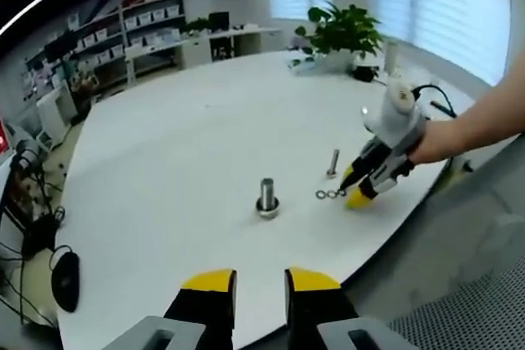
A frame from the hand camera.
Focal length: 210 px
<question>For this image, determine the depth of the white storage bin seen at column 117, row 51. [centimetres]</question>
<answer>344.1</answer>
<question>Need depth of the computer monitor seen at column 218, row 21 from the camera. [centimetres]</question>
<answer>291.0</answer>
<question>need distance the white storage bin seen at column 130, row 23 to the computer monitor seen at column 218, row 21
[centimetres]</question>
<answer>233.2</answer>
